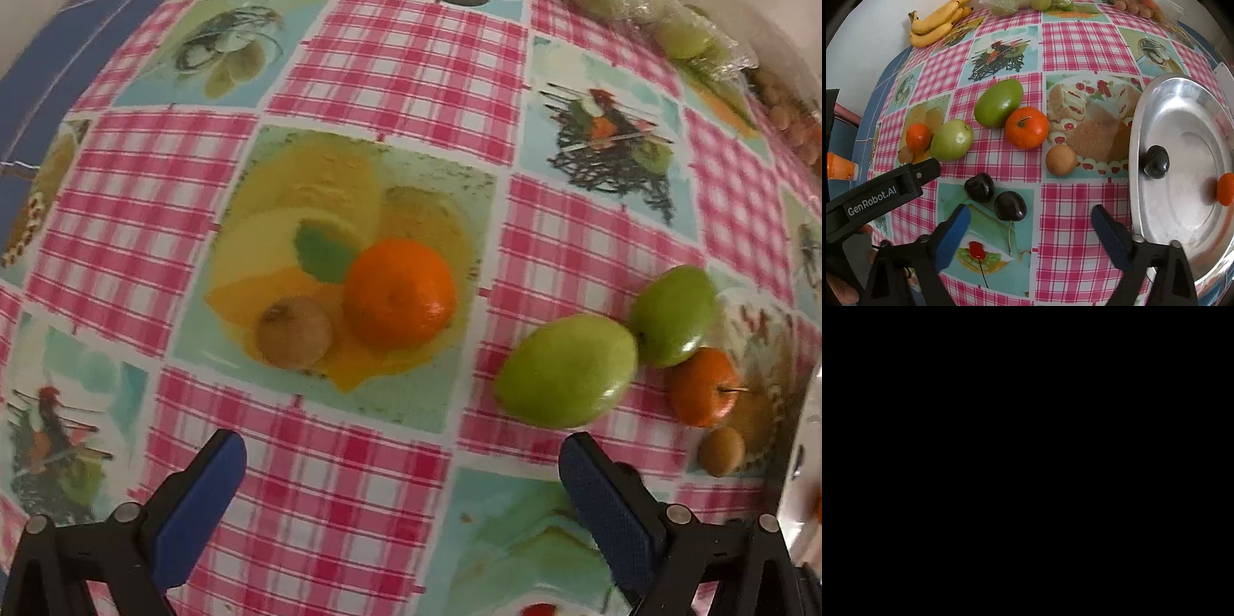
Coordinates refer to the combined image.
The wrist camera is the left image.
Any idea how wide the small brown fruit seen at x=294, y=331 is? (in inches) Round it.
about 1 in
